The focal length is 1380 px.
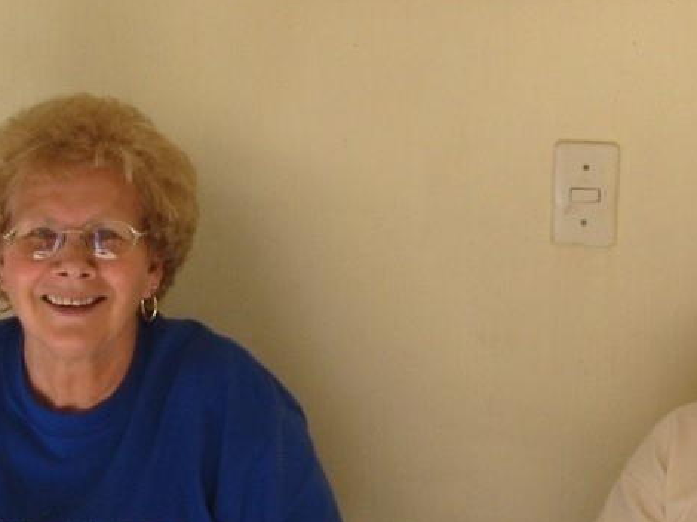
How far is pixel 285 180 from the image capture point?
1.90 m

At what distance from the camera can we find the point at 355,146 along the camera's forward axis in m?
1.89

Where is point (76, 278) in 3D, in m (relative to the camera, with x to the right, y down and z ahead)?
(-0.31, 0.02, 1.62)

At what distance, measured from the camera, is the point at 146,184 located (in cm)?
167

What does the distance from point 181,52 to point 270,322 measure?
389 mm

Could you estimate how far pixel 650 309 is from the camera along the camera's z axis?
187 centimetres

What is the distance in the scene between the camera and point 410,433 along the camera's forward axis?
1916mm

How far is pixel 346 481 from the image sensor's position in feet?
6.36

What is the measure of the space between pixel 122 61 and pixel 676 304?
829mm

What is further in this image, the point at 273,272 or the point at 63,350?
the point at 273,272

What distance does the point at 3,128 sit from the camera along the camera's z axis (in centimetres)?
173

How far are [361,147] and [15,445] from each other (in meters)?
0.60

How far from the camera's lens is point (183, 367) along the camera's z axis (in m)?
1.69

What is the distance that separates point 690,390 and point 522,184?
1.21 feet

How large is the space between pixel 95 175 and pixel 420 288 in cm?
49

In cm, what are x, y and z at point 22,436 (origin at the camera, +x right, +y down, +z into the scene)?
(-39, 21, 166)

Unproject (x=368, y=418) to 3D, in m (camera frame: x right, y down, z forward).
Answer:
(0.03, 0.22, 1.92)

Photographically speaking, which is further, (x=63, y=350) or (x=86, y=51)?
(x=86, y=51)

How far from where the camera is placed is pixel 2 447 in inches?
65.5

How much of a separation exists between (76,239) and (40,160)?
0.11 metres

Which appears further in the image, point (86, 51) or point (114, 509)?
point (86, 51)
